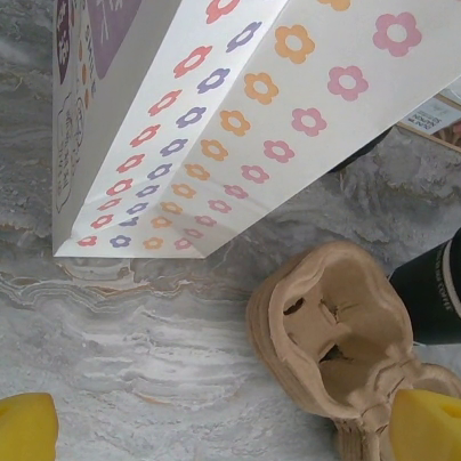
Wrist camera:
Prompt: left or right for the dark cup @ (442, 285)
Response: Confirmed: right.

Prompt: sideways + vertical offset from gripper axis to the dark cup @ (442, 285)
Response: The gripper should go 15.0 cm right and 8.1 cm down.

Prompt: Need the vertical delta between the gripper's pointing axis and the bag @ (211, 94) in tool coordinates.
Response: About 5.1 cm up.

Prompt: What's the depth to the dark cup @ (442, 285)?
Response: That's 30.2 cm.

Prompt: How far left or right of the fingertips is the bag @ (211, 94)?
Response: Maybe 0.4 cm left.

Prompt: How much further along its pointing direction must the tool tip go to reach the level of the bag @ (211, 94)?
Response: 11.4 cm in the pointing direction.

